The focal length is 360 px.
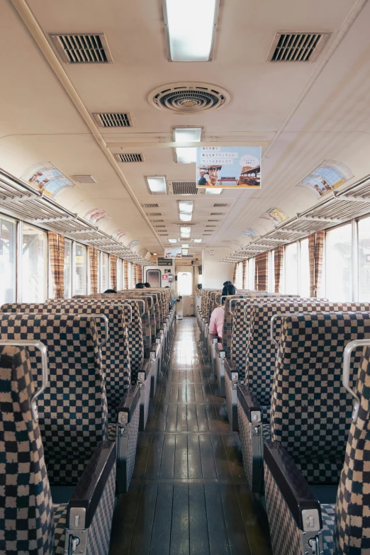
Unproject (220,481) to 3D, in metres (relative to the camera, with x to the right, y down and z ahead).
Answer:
(0.26, 1.49, 2.66)

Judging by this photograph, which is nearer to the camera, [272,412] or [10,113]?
[272,412]

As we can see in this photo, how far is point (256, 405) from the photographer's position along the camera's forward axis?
7.50 ft

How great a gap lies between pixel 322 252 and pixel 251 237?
13.2 feet

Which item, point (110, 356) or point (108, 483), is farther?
point (110, 356)

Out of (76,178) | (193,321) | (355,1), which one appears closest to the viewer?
(355,1)

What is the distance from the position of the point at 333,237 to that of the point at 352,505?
7.99 m

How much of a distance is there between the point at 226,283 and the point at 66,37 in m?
4.72

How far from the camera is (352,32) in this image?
8.17 ft

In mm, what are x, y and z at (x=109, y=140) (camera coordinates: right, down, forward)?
(-913, -1654, 4406)

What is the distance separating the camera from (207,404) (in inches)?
176

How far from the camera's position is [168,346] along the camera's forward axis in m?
8.30

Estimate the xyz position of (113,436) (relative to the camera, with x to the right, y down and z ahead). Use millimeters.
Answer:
(-448, 998, 2291)

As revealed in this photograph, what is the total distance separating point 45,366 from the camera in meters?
1.12

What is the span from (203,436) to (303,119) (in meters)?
3.39

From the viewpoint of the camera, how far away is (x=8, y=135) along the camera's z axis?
13.3ft

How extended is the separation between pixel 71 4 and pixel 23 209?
4304 millimetres

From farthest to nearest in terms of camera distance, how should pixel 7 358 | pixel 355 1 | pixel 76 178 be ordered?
pixel 76 178
pixel 355 1
pixel 7 358

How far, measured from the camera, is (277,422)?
1744 mm

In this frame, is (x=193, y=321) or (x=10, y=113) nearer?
(x=10, y=113)

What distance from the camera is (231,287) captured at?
6.49 m

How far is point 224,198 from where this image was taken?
300 inches

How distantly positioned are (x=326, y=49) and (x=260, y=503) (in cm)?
322
